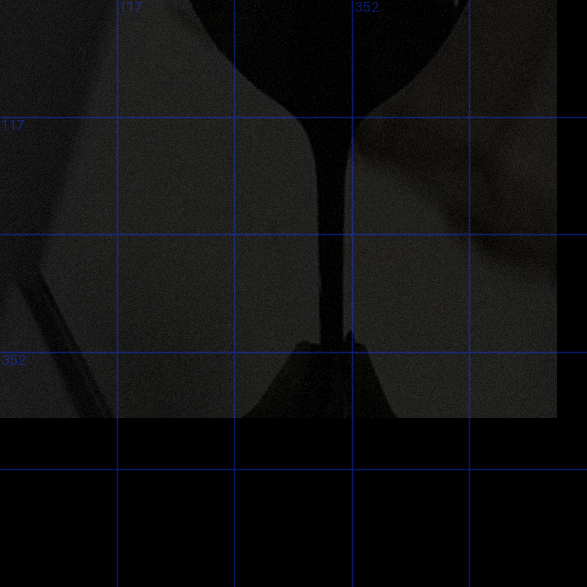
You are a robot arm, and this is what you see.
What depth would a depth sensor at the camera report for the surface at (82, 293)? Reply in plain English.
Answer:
It's roughly 59.7cm from the lens.
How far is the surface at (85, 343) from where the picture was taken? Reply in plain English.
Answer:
Estimated at 58.8cm.
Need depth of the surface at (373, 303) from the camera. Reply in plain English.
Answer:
Approximately 34.4cm.
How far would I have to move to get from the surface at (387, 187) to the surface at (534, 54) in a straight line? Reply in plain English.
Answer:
Roughly 8.9cm in a straight line.
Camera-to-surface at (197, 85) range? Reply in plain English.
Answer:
It's roughly 47.6cm from the lens.
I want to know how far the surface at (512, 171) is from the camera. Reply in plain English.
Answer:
About 28.7cm.
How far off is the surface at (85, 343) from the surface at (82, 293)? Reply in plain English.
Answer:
Straight line: 3.7cm.
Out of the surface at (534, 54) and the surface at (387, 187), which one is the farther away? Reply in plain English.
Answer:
The surface at (387, 187), I'd say.
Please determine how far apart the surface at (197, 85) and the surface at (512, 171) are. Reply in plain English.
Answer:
Roughly 23.9cm in a straight line.
